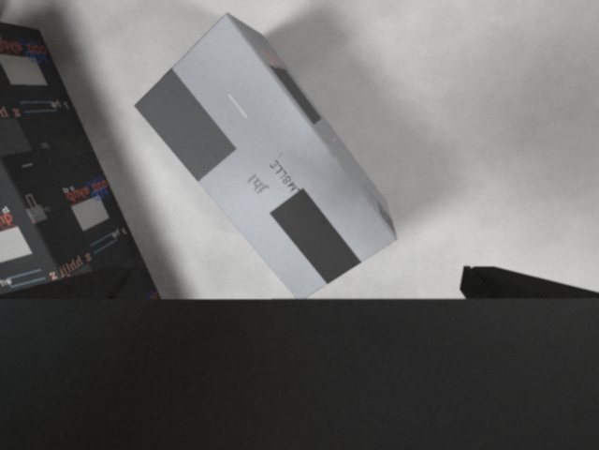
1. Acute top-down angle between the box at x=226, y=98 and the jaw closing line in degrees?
52
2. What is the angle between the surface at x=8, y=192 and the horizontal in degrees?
0
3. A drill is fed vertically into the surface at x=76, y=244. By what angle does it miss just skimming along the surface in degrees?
0
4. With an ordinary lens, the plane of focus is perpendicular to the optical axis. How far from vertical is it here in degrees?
70
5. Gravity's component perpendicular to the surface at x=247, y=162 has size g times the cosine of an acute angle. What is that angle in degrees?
0
